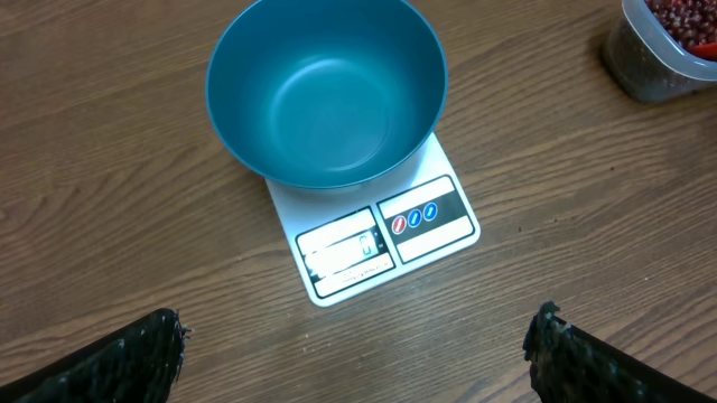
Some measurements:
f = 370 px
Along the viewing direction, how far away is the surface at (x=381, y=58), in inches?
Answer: 12.2 inches
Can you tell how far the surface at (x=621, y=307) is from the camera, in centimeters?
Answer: 29.6 centimeters
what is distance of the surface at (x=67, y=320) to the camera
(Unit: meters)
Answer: 0.305 meters
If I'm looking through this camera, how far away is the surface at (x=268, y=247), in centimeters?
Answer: 31.8 centimeters
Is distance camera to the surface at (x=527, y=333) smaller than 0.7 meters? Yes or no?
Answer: Yes
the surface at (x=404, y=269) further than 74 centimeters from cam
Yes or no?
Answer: No
